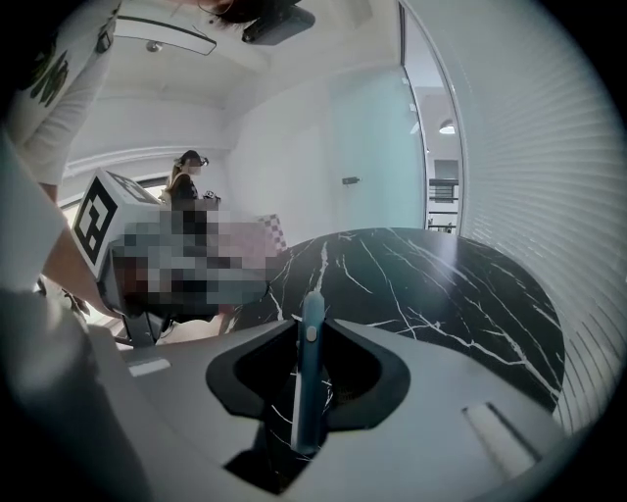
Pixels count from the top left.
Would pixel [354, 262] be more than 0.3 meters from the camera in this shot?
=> yes
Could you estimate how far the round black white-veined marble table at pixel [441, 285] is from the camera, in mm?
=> 240 millimeters from the camera.
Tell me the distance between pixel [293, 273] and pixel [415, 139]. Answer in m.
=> About 1.815 meters.
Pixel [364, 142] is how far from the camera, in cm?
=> 137.4 centimeters or so.
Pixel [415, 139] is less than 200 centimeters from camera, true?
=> yes
